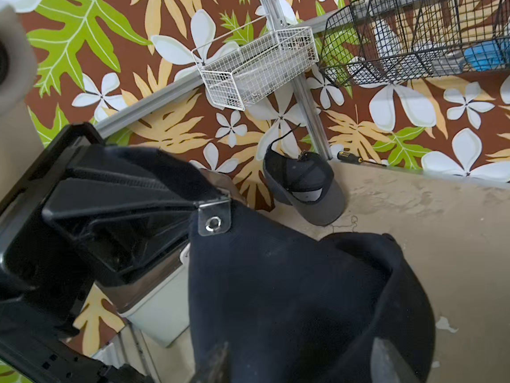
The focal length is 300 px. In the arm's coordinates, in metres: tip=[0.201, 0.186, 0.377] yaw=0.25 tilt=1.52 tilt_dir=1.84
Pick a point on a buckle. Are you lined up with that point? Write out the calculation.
Buckle: pixel (213, 218)
Going straight down, the gripper lands: below the picture
Gap right in the picture: about -0.036 m
Gap up in the picture: about 0.062 m
Picture right, in the arm's axes = (cos(yaw), sin(yaw)) = (cos(0.25), sin(0.25)) = (0.969, 0.247)
Picture up, in the arm's axes = (-sin(yaw), cos(yaw)) = (-0.247, 0.969)
Move = gap right * picture right + gap up * picture up = -0.036 * (0.969, 0.247) + 0.062 * (-0.247, 0.969) = (-0.050, 0.051) m
Goal = tip + move = (0.201, 0.186) + (-0.050, 0.051) = (0.151, 0.237) m
Length of the move = sqrt((-0.050)^2 + 0.051^2) = 0.071 m
Lined up (within 0.02 m)? 0.071 >= 0.02, so no
